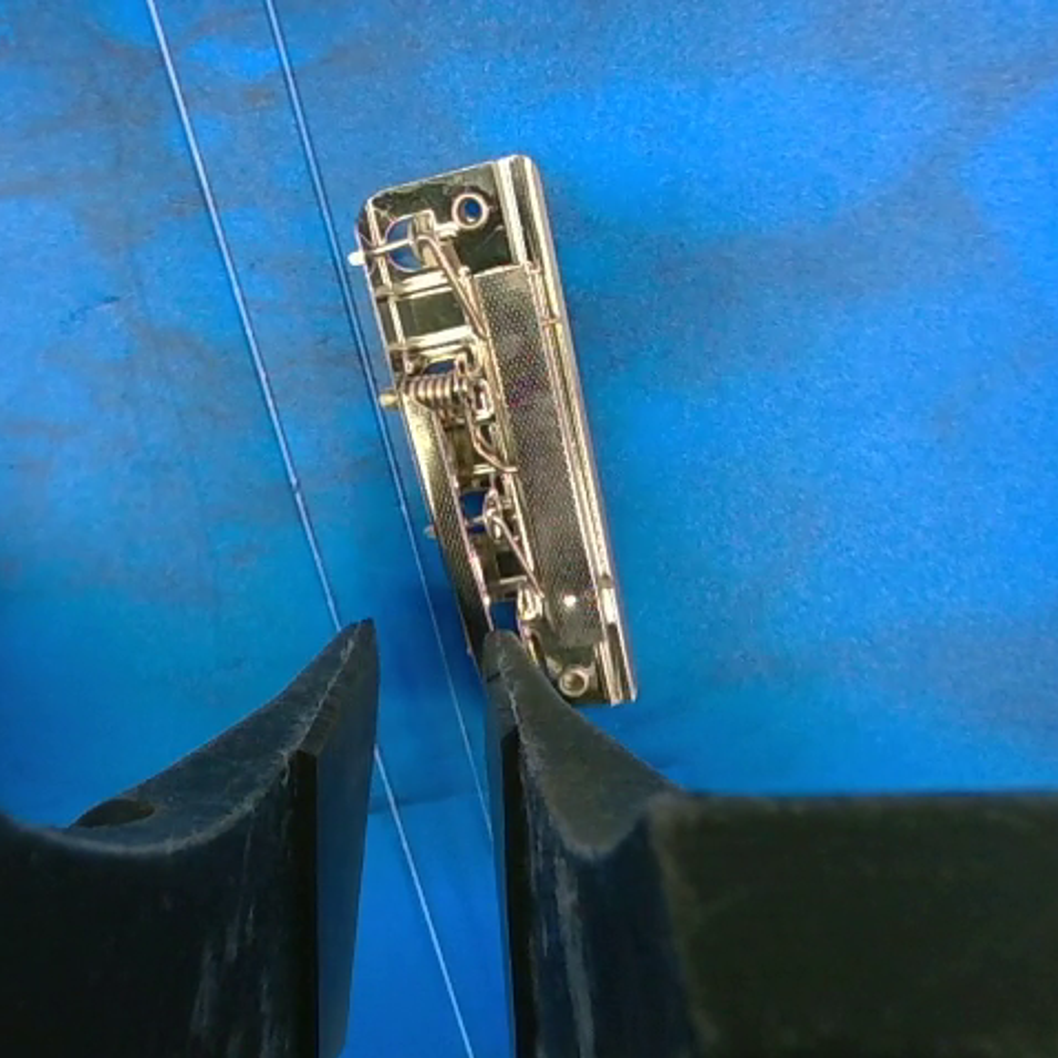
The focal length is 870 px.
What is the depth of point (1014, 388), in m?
0.154
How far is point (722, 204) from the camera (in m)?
0.146
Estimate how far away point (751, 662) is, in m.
0.172
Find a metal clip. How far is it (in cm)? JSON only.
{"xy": [452, 253], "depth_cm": 14.3}
